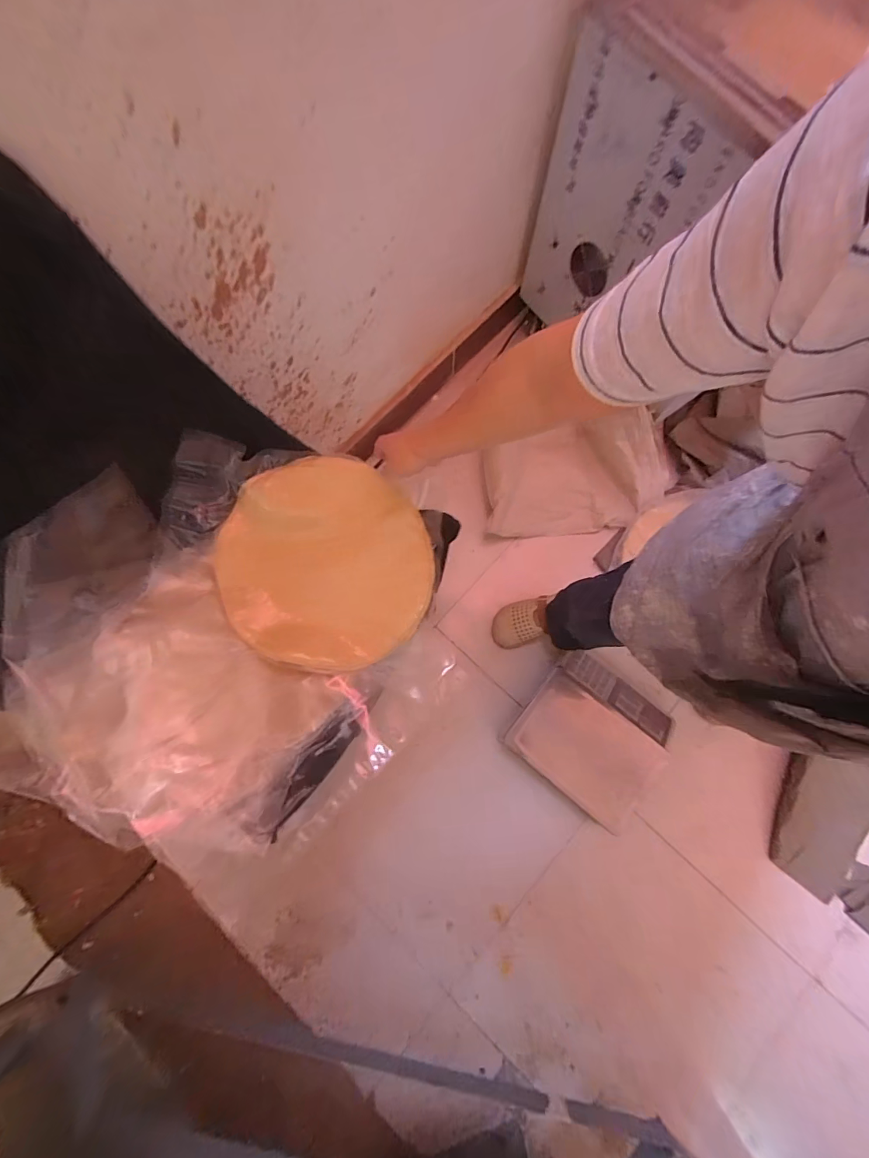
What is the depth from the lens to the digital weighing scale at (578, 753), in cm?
104.3
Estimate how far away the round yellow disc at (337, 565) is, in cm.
72.2
